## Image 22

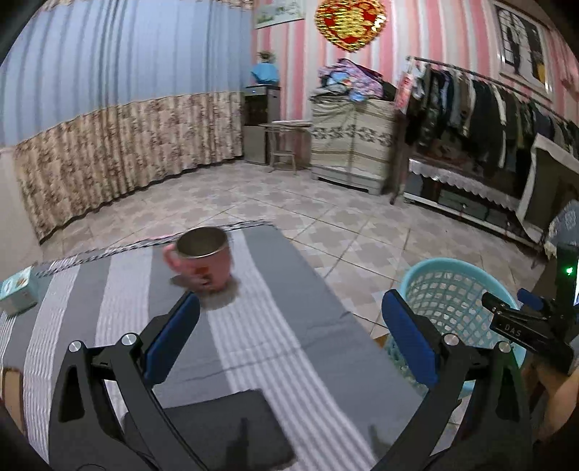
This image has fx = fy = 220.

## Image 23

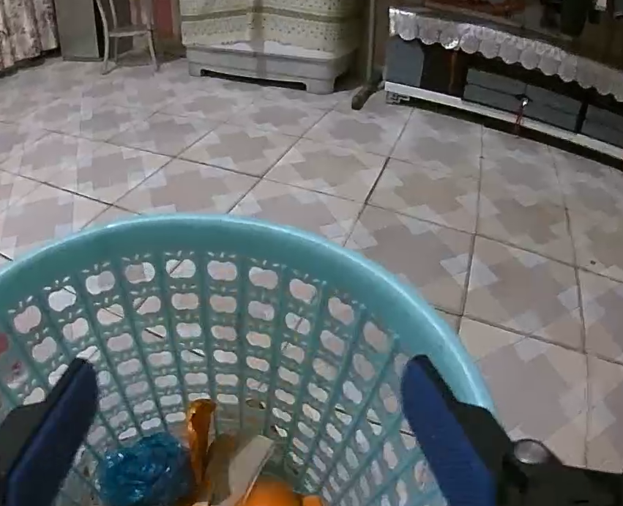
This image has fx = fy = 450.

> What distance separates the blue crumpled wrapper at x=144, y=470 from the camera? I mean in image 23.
26.9 cm
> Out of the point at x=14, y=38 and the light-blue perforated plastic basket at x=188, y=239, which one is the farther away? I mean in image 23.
The point at x=14, y=38
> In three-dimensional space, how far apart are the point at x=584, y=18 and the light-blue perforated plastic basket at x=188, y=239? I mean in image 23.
161.5 cm
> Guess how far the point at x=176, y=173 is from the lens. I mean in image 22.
230.7 cm
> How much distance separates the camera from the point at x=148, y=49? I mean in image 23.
223.3 cm
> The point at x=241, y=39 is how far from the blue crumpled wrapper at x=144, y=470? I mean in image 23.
184.6 cm
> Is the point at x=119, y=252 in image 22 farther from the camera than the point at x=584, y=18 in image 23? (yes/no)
No
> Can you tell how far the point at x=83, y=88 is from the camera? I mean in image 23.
186.3 cm
